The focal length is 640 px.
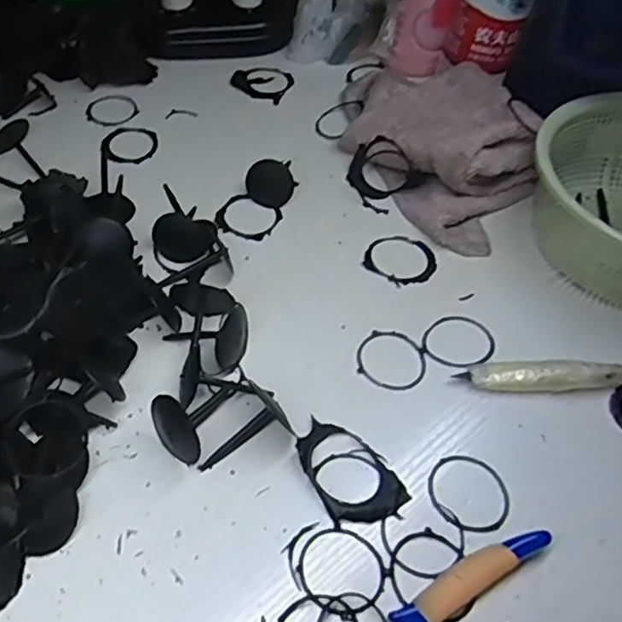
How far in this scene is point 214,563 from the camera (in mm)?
334

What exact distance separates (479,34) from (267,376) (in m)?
0.357

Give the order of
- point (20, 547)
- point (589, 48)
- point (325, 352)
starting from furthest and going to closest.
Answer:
point (589, 48)
point (325, 352)
point (20, 547)

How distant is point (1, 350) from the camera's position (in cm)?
32.7

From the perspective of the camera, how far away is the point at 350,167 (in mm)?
536

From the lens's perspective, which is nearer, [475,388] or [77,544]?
[77,544]

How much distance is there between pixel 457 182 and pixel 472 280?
0.253ft

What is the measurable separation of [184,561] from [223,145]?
35.4 centimetres

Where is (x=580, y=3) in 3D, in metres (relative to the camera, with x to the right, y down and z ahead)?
(0.180, -0.210, 0.468)

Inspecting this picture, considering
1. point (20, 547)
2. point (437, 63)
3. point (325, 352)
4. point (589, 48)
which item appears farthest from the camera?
point (437, 63)

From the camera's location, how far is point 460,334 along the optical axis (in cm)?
44.8

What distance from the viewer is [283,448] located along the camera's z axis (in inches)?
14.55

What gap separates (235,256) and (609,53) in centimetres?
30.3

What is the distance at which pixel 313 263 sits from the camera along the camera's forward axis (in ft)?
1.564

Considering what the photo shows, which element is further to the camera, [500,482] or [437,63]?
[437,63]

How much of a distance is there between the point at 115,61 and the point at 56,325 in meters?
0.317

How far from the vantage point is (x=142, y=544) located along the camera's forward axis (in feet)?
1.097

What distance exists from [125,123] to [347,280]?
25.3cm

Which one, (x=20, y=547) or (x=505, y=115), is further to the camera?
(x=505, y=115)

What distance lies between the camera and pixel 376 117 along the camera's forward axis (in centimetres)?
52.7

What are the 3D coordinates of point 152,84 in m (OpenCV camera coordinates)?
(-0.151, -0.214, 0.586)

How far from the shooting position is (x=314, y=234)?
1.615 feet

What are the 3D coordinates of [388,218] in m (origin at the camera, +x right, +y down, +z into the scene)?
(0.057, -0.072, 0.511)
